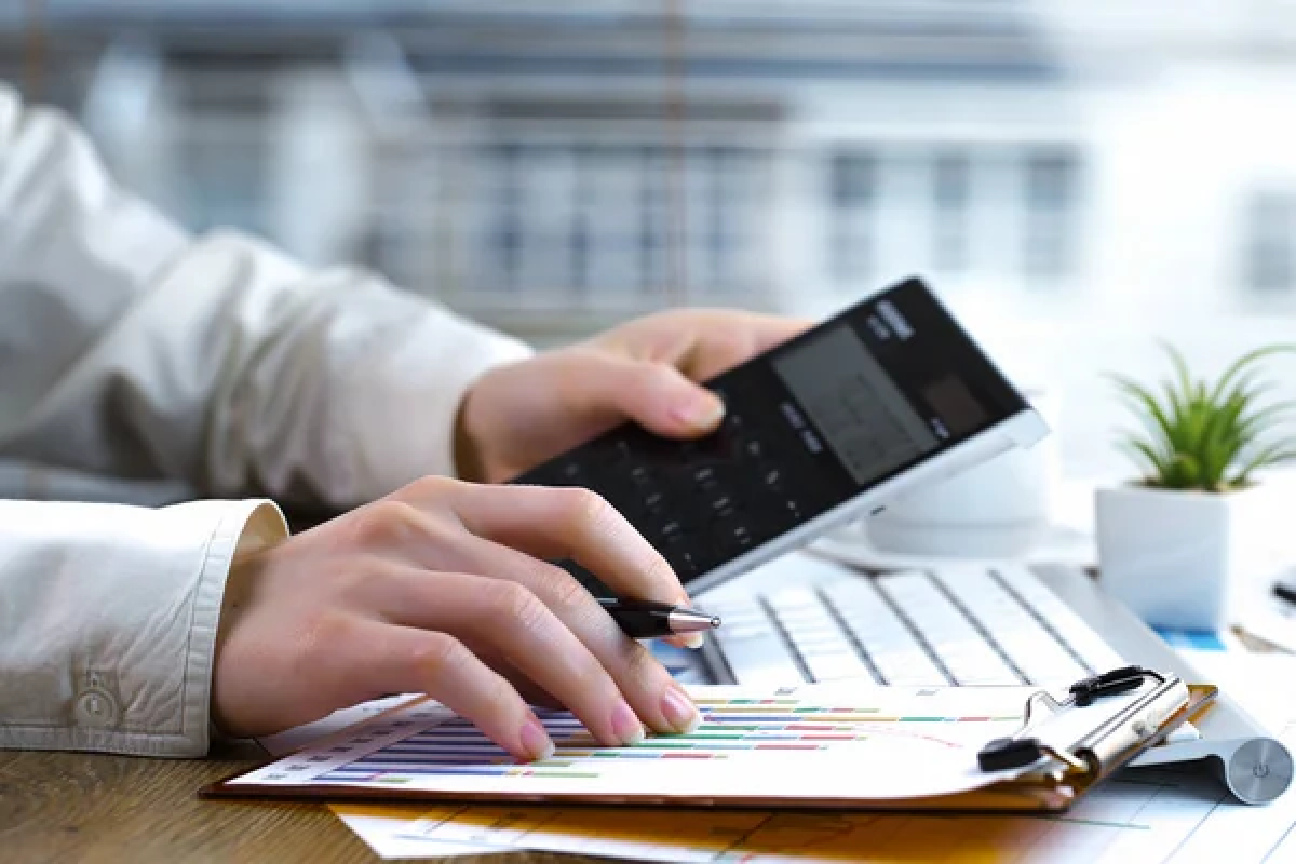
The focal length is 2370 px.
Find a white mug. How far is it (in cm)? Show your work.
Position in the image: (979, 502)
Opposite edges: (878, 549), (1059, 461)
Apparent size = sqrt((1059 - 878)**2 + (549 - 461)**2) = 201 px
True size ~ 8.3 cm
Distance from the camera = focal length * true size / apparent size = 2370 * 8.3 / 201 = 97.9 cm
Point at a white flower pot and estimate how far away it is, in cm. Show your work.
Position in the image: (1178, 554)
Opposite edges: (1098, 536), (1256, 569)
Apparent size = sqrt((1256 - 1098)**2 + (569 - 536)**2) = 161 px
True size ~ 5.9 cm
Distance from the camera = focal length * true size / apparent size = 2370 * 5.9 / 161 = 86.9 cm
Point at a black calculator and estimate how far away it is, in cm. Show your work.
Position in the image: (808, 439)
Opposite edges: (567, 564), (994, 366)
Apparent size = sqrt((994 - 567)**2 + (564 - 366)**2) = 471 px
True size ~ 17.0 cm
Distance from the camera = focal length * true size / apparent size = 2370 * 17.0 / 471 = 85.5 cm
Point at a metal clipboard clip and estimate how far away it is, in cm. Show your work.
Position in the image: (1102, 735)
Opposite edges: (977, 763), (1186, 692)
Apparent size = sqrt((1186 - 977)**2 + (763 - 692)**2) = 221 px
True size ~ 5.9 cm
Distance from the camera = focal length * true size / apparent size = 2370 * 5.9 / 221 = 63.3 cm
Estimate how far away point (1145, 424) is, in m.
0.92
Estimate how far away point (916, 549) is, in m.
0.98
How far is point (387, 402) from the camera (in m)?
1.11
